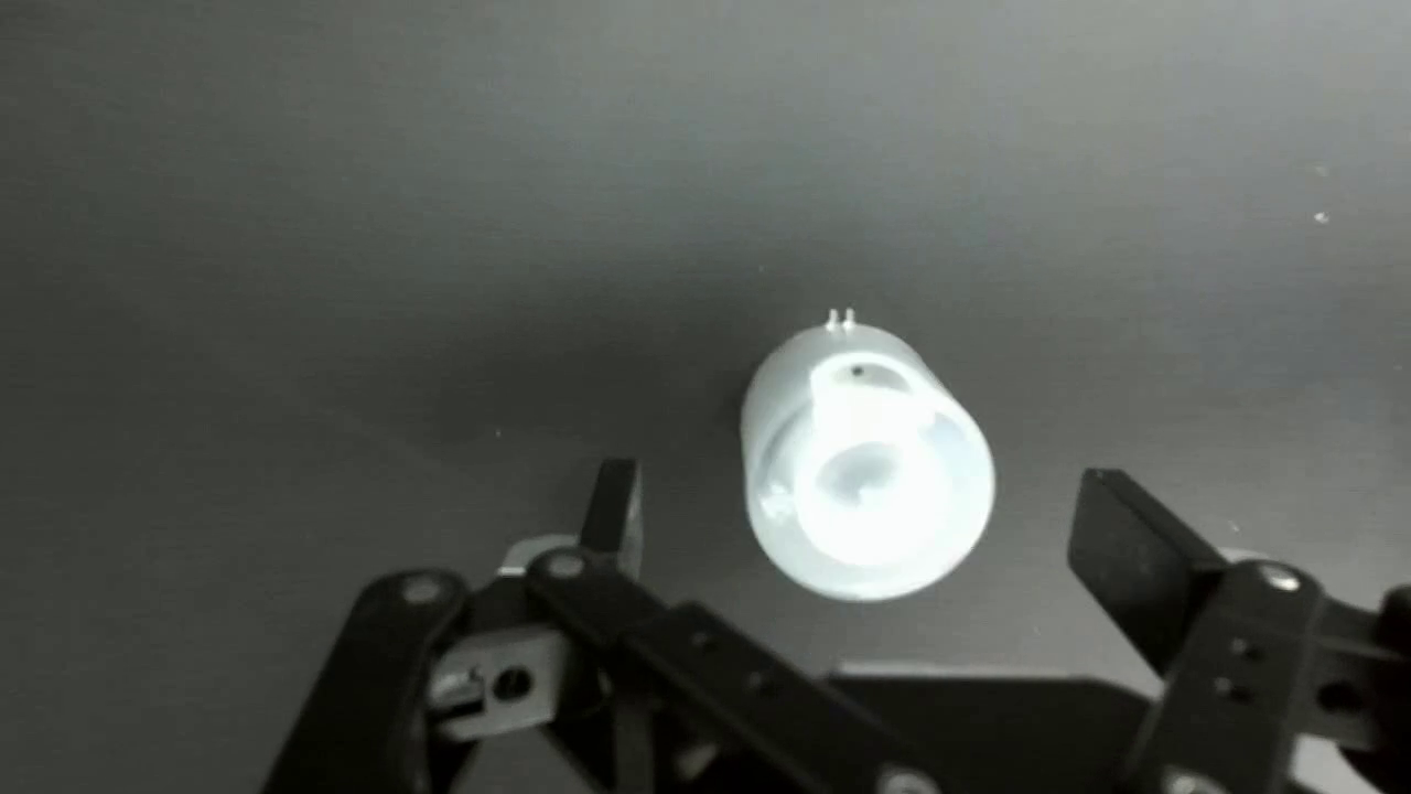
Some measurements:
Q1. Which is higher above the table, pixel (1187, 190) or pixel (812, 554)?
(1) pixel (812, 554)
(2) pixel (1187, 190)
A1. 1

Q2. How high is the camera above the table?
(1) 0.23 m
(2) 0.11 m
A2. 1

